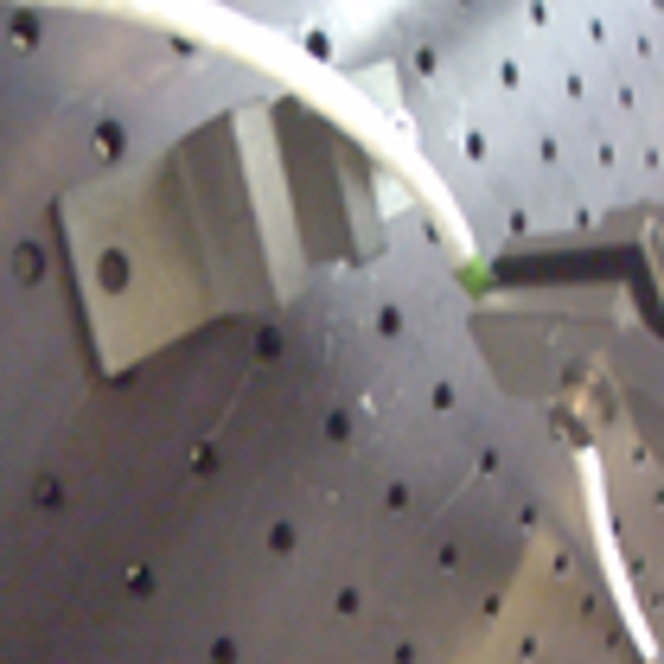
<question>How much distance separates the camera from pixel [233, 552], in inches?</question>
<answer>5.9 inches.</answer>
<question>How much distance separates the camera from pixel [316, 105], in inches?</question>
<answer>4.8 inches.</answer>
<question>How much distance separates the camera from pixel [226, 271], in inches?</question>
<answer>5.2 inches.</answer>
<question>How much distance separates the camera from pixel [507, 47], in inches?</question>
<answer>7.6 inches.</answer>
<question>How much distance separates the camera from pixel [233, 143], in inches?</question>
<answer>4.6 inches.</answer>
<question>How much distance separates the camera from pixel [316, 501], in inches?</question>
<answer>6.4 inches.</answer>
